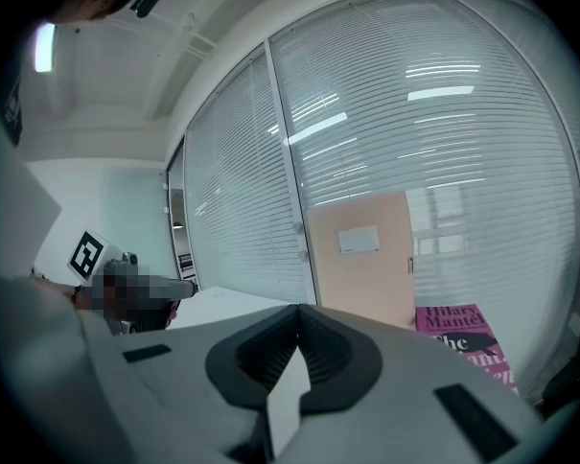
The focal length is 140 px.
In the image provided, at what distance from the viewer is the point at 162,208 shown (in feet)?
5.103

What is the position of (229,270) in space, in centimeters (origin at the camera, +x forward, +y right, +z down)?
(78.2, -34.4, 22.1)

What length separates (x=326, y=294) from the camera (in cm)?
37.3

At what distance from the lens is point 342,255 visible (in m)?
0.332

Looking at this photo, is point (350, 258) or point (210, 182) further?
point (210, 182)

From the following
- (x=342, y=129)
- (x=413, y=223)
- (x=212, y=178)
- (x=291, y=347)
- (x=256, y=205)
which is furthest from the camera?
(x=212, y=178)

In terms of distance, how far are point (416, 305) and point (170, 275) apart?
7.507 ft

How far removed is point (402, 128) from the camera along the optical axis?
0.283 metres

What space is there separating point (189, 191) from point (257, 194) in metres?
0.830

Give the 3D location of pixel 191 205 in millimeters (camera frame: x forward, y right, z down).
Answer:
(1027, -789, -207)

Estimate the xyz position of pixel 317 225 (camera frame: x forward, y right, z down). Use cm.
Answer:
(36.6, 7.1, -1.6)

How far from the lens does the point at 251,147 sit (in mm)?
605

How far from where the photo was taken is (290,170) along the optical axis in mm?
479

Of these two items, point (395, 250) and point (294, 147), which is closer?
point (395, 250)

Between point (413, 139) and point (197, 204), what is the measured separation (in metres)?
1.212

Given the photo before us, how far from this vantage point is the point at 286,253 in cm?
54.6

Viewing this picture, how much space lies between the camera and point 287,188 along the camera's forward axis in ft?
1.691

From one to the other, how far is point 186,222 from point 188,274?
1.034 meters

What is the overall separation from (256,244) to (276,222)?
6.09 inches

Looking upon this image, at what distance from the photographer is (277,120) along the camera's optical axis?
1.617 feet

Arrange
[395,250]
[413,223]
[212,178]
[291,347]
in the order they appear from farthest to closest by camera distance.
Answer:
1. [212,178]
2. [413,223]
3. [395,250]
4. [291,347]

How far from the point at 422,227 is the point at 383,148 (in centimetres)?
24.3
